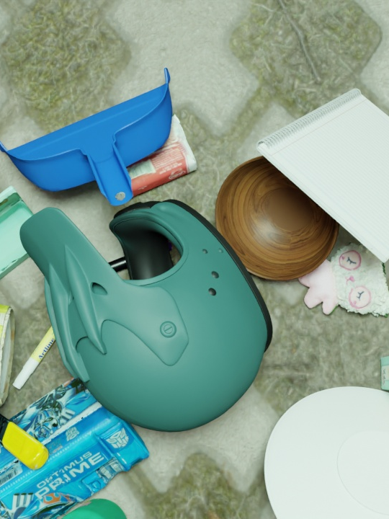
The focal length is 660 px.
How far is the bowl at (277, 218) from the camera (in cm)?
78.3
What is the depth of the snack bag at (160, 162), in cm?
84.8
